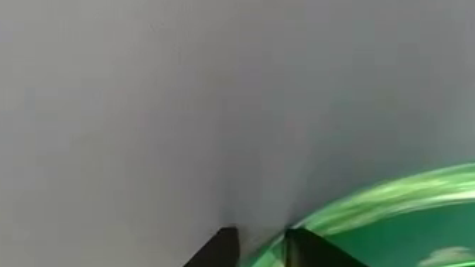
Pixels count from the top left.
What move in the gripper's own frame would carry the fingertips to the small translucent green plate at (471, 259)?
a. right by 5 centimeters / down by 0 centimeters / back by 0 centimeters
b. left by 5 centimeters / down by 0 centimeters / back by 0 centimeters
a
